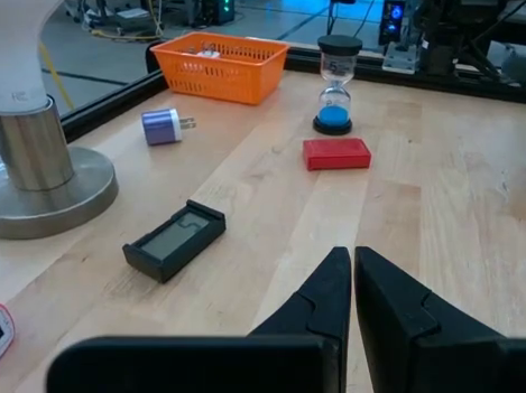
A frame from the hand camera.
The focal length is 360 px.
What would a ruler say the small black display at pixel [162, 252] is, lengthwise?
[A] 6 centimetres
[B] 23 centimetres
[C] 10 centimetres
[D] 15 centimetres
[A] 6 centimetres
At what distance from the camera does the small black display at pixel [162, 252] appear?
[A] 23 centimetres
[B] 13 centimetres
[A] 23 centimetres
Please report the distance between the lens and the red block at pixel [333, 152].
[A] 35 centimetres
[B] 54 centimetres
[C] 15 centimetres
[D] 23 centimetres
[A] 35 centimetres
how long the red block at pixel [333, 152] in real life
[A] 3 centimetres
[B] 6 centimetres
[B] 6 centimetres
